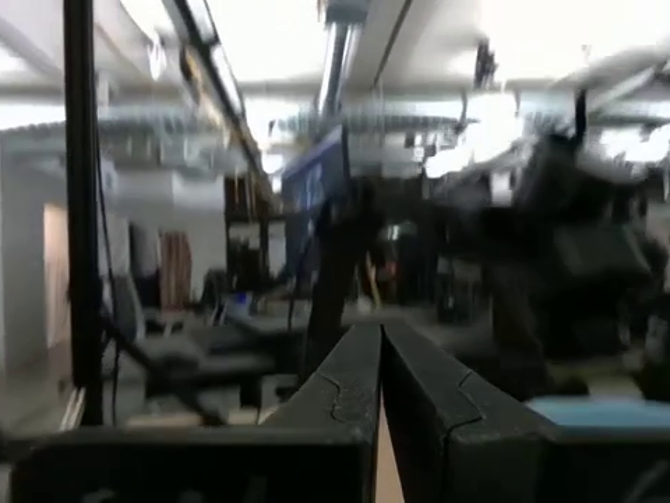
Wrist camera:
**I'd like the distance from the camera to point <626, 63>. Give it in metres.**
3.86 metres

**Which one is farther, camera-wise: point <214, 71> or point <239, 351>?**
point <214, 71>

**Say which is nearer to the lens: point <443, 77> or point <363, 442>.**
point <363, 442>

